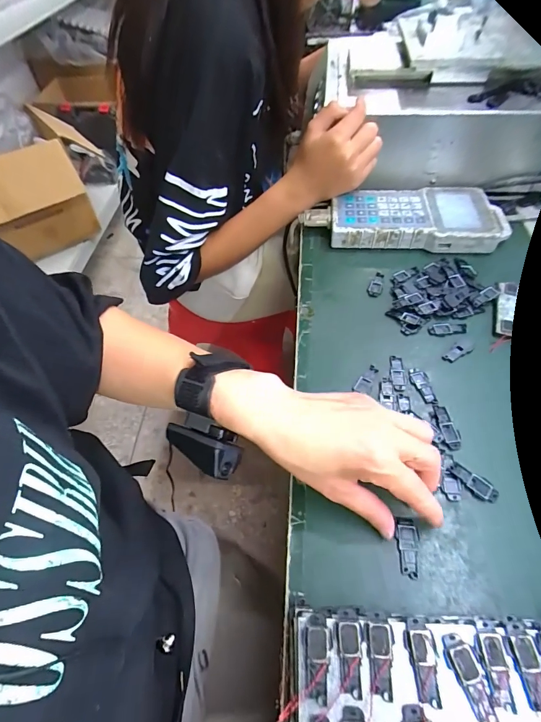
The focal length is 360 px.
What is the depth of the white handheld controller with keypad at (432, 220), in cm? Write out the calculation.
Edge pixels: (331, 221), (508, 221)
Physical span ~ 23.7 cm
Span in the image = 508 - 331 = 177 px
Distance from the camera = focal length * physical span / span in the image = 360 * 23.7 / 177 = 48.2 cm
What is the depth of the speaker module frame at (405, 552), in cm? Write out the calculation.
Edge pixels: (408, 518), (408, 578)
Physical span ~ 4.5 cm
Span in the image = 578 - 518 = 60 px
Distance from the camera = focal length * physical span / span in the image = 360 * 4.5 / 60 = 27.0 cm
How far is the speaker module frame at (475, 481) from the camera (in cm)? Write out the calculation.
Edge pixels: (449, 466), (497, 499)
Physical span ~ 4.8 cm
Span in the image = sqrt((497 - 449)**2 + (499 - 466)**2) = 58 px
Distance from the camera = focal length * physical span / span in the image = 360 * 4.8 / 58 = 29.8 cm
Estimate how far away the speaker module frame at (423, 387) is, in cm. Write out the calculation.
Edge pixels: (414, 369), (429, 404)
Physical span ~ 3.7 cm
Span in the image = sqrt((429 - 414)**2 + (404 - 369)**2) = 38 px
Distance from the camera = focal length * physical span / span in the image = 360 * 3.7 / 38 = 35.1 cm
